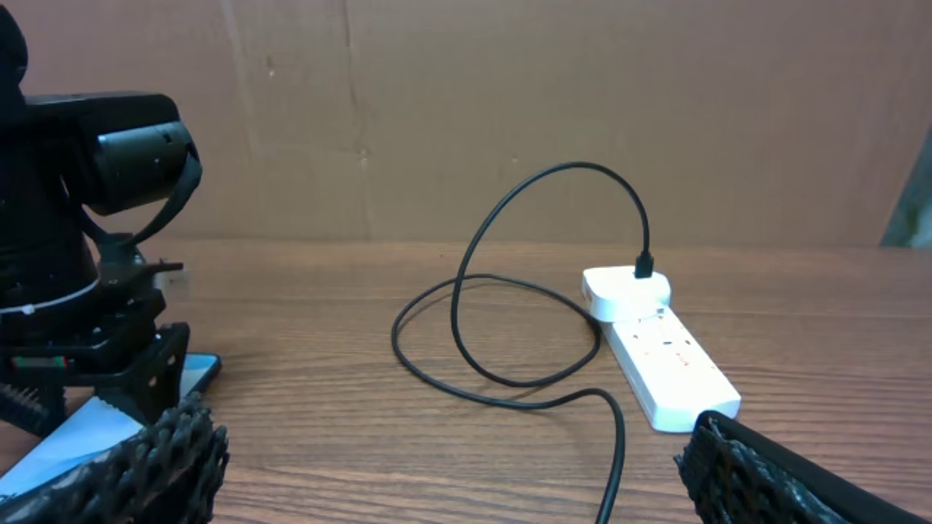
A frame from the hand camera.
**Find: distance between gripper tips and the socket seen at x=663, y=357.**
31.2cm.

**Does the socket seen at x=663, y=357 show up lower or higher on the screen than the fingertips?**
Higher.

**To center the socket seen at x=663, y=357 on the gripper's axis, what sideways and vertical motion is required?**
Right by 15.3cm, then down by 14.8cm.

